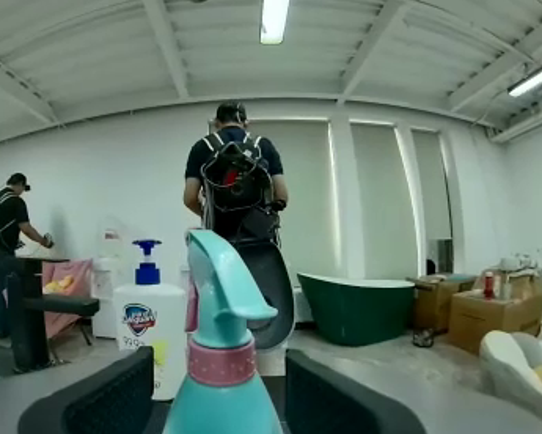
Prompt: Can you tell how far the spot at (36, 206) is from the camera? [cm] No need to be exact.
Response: 218 cm

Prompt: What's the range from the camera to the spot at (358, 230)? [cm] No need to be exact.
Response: 288 cm

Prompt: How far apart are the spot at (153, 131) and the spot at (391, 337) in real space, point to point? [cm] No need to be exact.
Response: 354 cm

